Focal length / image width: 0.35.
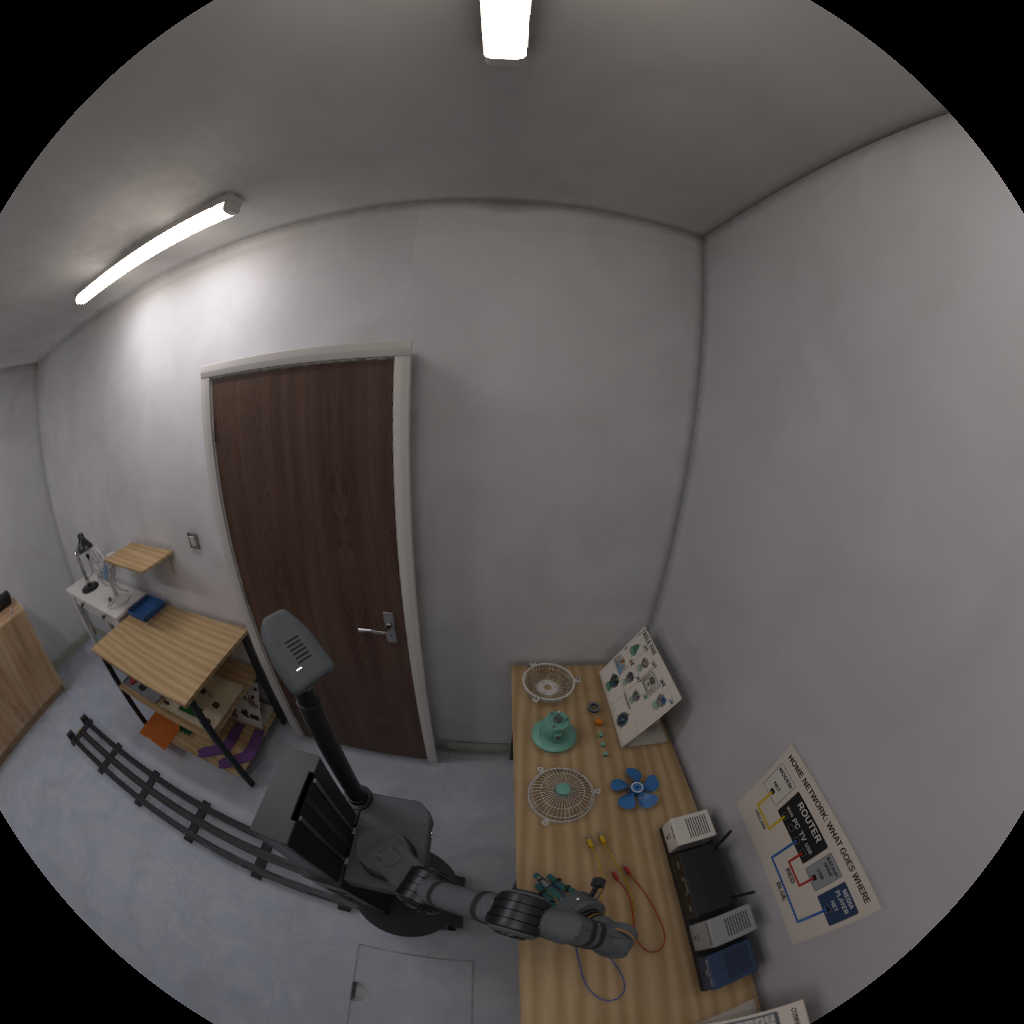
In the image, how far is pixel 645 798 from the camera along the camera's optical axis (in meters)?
0.84

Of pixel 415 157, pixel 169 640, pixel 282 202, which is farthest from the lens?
pixel 169 640

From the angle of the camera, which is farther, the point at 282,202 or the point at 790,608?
the point at 282,202

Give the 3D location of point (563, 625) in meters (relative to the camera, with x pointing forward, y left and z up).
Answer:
(1.443, -0.217, -0.478)

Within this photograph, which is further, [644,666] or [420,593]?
[420,593]

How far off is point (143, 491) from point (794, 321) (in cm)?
278.7

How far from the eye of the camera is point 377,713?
4.930 ft

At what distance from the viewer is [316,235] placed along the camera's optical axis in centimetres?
89.6

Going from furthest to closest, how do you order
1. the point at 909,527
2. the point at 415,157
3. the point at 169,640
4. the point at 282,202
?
the point at 169,640 → the point at 282,202 → the point at 415,157 → the point at 909,527

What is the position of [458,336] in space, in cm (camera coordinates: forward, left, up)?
(106.4, 17.5, 57.4)

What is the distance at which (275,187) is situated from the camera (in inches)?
23.31

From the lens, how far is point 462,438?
1.18m

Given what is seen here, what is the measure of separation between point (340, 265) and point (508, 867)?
101.70 inches

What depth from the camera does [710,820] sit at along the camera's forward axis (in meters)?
0.65

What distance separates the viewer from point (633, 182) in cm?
68.5

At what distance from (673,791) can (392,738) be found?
4.638 ft

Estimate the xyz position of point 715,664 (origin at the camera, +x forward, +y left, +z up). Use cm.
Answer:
(92.5, -63.9, -47.9)

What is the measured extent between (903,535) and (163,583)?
2.99 m

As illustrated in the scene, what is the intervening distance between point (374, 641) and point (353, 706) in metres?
0.52

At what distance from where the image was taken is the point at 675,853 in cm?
61.6

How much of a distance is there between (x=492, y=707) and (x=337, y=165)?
2259 millimetres

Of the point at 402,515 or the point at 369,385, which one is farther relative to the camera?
the point at 402,515

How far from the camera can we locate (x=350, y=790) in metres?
0.67
